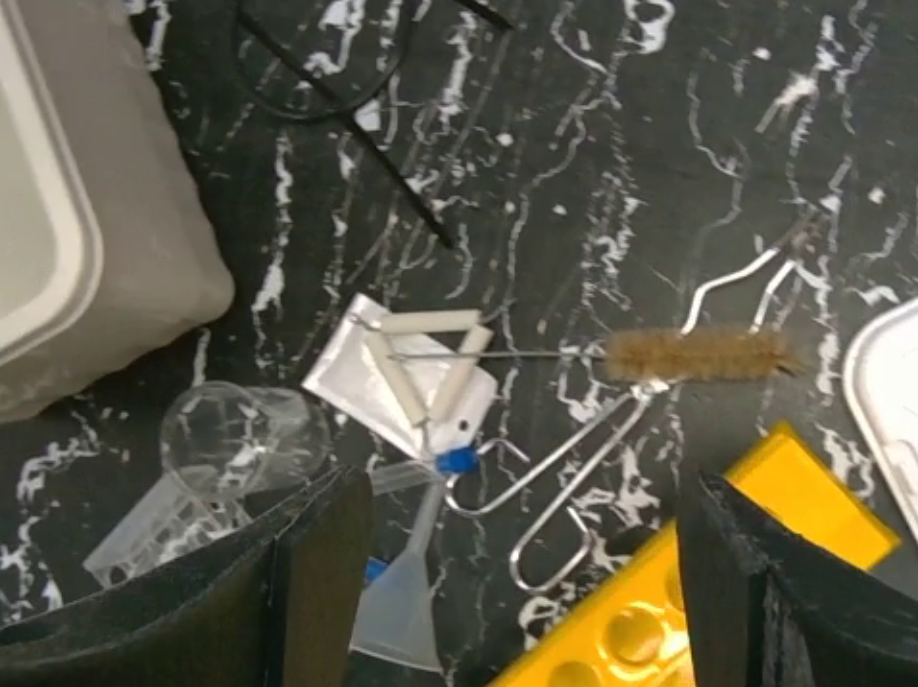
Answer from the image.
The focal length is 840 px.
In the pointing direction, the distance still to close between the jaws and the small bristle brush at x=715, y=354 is 181 mm.
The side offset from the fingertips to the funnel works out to 78 mm to the left.
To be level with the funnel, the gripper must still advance 99 mm.
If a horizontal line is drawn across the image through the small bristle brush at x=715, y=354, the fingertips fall below it.
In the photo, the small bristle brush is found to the right of the gripper.
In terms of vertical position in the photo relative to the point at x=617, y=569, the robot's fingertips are further up.
